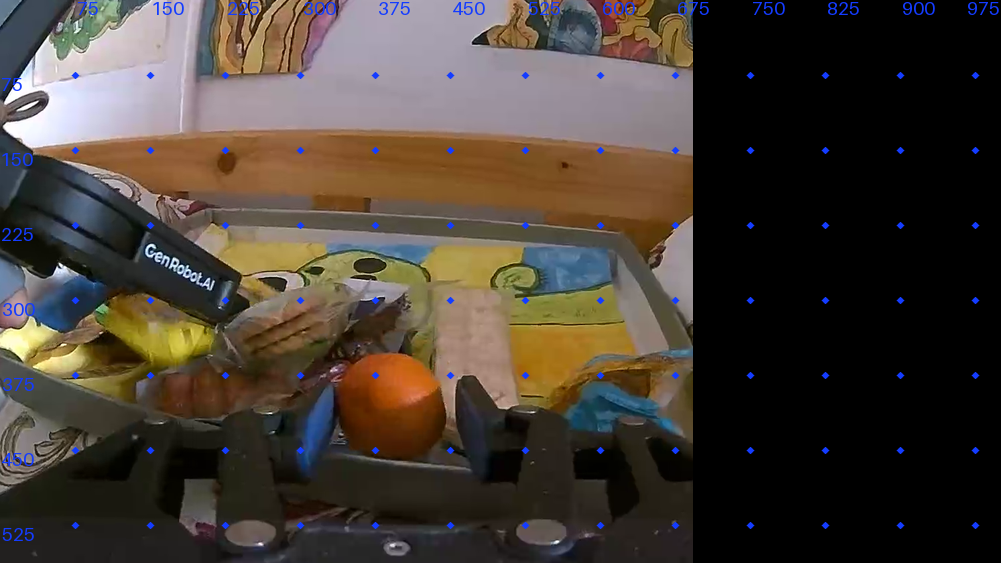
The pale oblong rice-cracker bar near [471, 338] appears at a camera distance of 8.5 inches.
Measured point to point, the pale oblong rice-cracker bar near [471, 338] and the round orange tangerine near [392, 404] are 3.8 inches apart.
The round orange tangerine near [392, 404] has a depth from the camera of 5.1 inches.
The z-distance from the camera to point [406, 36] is 16.5 inches.
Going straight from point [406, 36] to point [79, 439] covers 16.2 inches.
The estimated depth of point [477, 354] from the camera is 8.0 inches.
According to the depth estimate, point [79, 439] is 8.8 inches from the camera.
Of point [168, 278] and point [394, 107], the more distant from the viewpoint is point [394, 107].
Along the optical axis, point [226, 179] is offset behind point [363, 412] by 11.7 inches.
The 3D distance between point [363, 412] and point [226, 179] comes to 13.4 inches.
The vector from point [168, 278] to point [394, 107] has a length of 13.7 inches.
